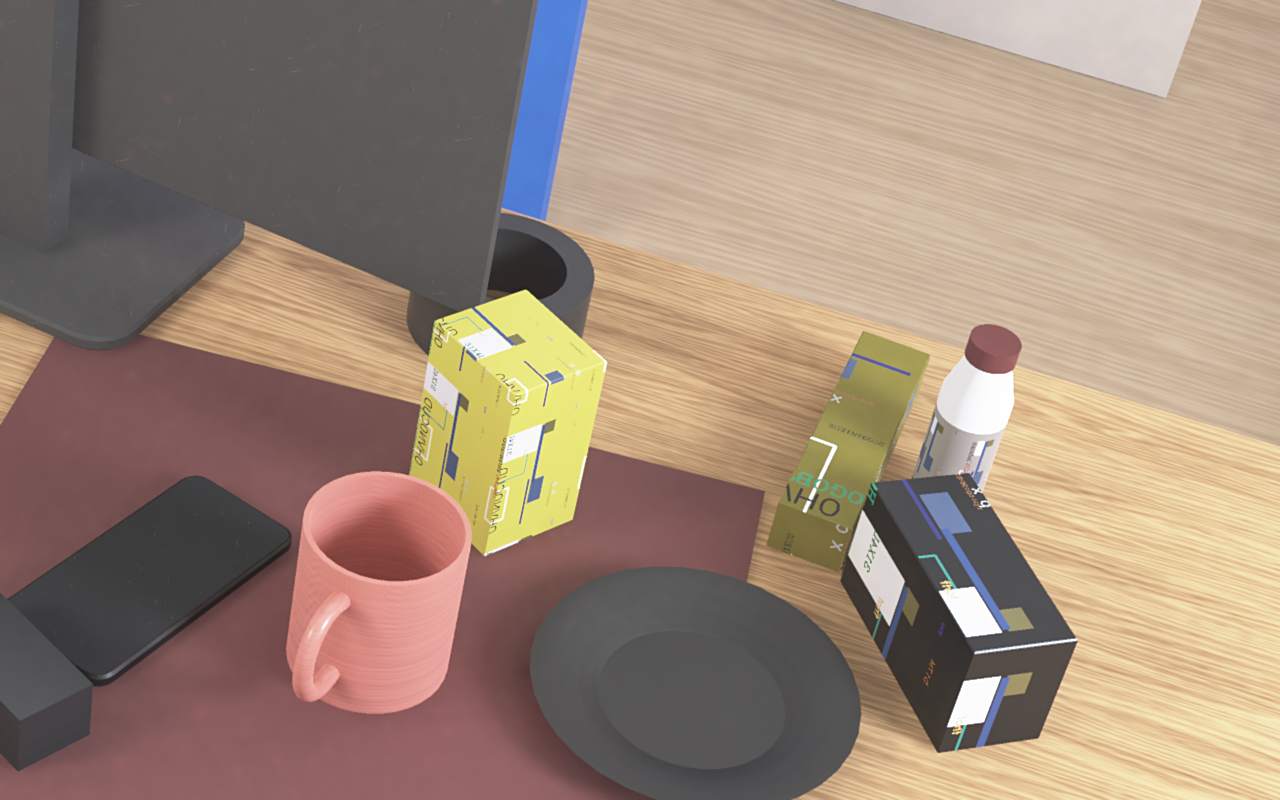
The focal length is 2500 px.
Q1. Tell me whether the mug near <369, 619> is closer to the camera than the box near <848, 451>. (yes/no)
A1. yes

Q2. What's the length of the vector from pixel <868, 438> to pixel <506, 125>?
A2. 0.30 m

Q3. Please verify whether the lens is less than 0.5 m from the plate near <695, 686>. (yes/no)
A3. no

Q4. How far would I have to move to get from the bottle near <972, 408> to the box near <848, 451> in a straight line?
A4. 0.08 m

